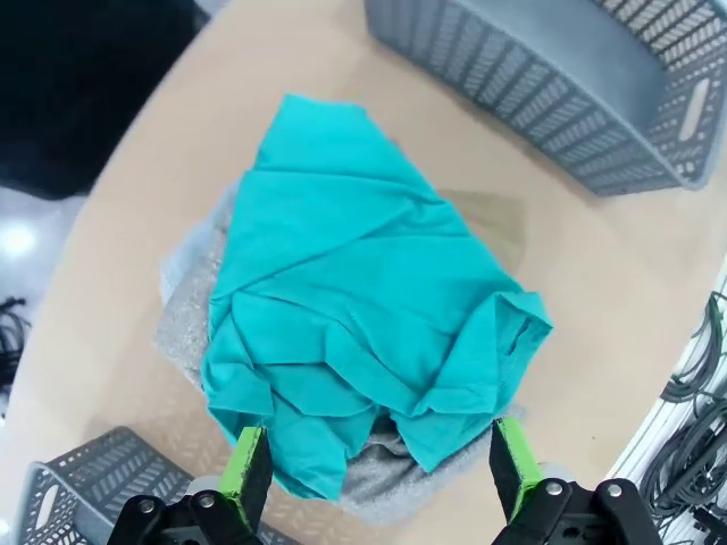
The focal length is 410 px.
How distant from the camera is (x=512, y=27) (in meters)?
0.33

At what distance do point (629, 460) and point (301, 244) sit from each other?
59.9 cm

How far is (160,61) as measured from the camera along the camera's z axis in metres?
0.39

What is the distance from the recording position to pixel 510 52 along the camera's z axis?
229 mm

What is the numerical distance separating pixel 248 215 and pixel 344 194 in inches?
2.10

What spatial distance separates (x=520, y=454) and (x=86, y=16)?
0.44 meters

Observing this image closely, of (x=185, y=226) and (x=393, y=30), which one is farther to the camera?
(x=185, y=226)

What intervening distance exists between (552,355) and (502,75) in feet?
0.79

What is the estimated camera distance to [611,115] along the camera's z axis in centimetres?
21.0

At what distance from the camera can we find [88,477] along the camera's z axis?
0.24 meters

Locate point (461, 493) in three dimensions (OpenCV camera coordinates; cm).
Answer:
(9.4, 20.5, 34.4)

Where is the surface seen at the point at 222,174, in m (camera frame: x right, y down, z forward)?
(-0.121, -0.088, 0.336)

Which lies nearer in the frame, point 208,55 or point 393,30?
point 393,30

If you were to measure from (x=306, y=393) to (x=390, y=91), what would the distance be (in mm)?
258

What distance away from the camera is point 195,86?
334mm

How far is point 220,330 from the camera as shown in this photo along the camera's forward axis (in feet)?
0.70

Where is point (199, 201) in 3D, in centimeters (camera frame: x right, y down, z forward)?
(-14.2, -6.5, 33.7)

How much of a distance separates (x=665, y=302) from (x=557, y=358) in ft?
0.46

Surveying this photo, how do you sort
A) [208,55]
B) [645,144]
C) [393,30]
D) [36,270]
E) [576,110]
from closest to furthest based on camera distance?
[645,144], [576,110], [393,30], [208,55], [36,270]

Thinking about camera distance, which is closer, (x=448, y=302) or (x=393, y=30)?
(x=448, y=302)

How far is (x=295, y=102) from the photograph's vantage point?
0.22 meters

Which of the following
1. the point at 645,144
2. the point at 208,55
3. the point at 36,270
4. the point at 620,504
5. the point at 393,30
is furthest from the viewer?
the point at 36,270

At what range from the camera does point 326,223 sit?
21.7 centimetres
